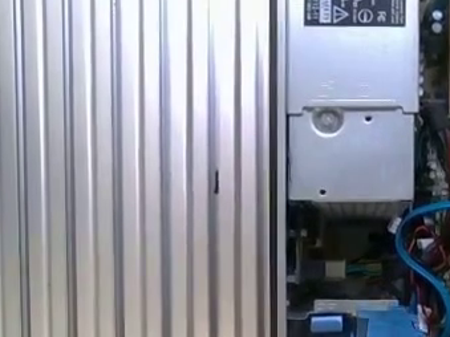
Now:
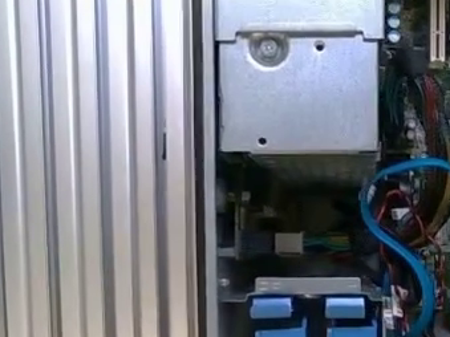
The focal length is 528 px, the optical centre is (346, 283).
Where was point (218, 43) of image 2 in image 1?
[288, 115]
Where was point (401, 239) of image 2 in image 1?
[427, 266]
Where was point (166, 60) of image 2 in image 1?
[220, 109]
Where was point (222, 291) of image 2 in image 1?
[287, 310]
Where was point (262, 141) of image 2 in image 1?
[322, 192]
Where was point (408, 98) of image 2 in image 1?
[430, 144]
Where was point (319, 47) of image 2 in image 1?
[367, 118]
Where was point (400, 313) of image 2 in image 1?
[425, 329]
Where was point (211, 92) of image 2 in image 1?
[284, 154]
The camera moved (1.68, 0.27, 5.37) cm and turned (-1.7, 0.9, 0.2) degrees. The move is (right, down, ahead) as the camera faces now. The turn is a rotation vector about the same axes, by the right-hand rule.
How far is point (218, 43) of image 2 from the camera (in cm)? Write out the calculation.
Same point in image 1: (288, 115)
Lens distortion: small
With the camera's turn undone = (288, 115) rotated by (1.7, -0.9, -0.2) degrees = (278, 97)
Disparity in x = 278 − 218 = 60 px
Pixels from centre = 278 − 346 = -68 px
Depth = (focal length × move right − pixels from centre × move ahead) / disparity = (528 × 1.68 − (-68) × 5.37) / 60 = (887.04 − (-365.16)) / 60 = 1252.2 / 60 = 20.9 cm
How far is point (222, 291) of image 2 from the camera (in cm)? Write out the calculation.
Same point in image 1: (287, 310)
Lens distortion: small
With the camera's turn undone = (287, 310) rotated by (1.7, -0.9, -0.2) degrees = (279, 295)
Disparity in x = 279 − 222 = 57 px
Pixels from centre = 279 − 346 = -67 px
Depth = (focal length × move right − pixels from centre × move ahead) / disparity = (528 × 1.68 − (-67) × 5.37) / 57 = (887.04 − (-359.79)) / 57 = 1246.83 / 57 = 21.9 cm
